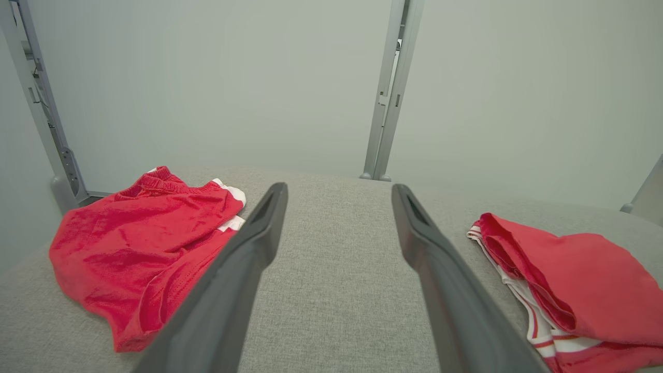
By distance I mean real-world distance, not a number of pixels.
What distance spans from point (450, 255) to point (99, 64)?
1.010m

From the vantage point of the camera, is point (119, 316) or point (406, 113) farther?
point (406, 113)

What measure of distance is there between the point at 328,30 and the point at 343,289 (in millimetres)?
648

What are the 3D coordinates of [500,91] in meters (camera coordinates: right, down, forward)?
(0.491, -0.253, 0.722)

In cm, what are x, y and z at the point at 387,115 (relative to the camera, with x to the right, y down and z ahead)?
(16.8, -19.0, 76.1)

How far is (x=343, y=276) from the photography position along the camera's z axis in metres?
0.274

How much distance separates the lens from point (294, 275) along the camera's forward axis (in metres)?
0.270

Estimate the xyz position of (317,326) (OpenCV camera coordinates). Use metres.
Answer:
(-0.013, 0.133, 0.226)

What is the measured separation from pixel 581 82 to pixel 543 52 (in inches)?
6.43

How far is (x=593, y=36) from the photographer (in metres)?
0.649

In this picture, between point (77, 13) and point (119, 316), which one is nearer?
point (119, 316)

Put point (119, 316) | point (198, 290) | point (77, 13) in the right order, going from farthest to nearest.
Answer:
point (77, 13) > point (119, 316) > point (198, 290)

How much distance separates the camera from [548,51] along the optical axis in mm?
671

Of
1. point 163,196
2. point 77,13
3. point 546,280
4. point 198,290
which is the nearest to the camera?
point 198,290

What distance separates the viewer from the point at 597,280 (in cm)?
26.0

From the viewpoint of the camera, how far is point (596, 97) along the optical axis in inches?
28.40

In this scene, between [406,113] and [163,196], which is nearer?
[163,196]

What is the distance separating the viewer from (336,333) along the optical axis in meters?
0.222

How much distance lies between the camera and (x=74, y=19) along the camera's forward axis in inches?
25.43

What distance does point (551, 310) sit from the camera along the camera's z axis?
22.2 centimetres

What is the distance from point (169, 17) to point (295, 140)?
1.524 feet

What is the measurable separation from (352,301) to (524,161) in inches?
33.61

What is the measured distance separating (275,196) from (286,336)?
17.8 cm
